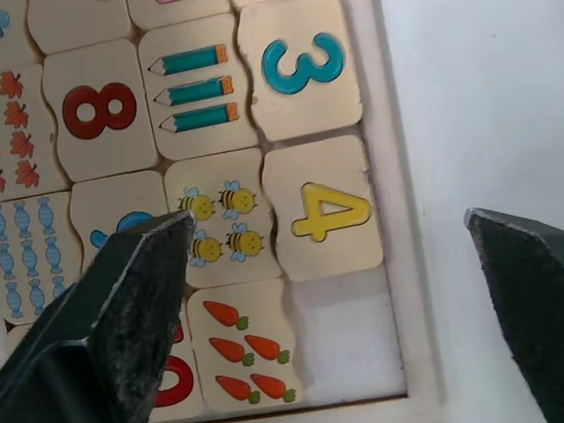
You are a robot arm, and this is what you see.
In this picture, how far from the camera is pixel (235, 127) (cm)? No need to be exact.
11 cm

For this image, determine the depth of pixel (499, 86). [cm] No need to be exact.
10 cm

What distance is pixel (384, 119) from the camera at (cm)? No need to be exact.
10 cm

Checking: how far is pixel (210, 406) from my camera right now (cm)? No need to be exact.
12 cm

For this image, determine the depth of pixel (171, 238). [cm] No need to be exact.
9 cm

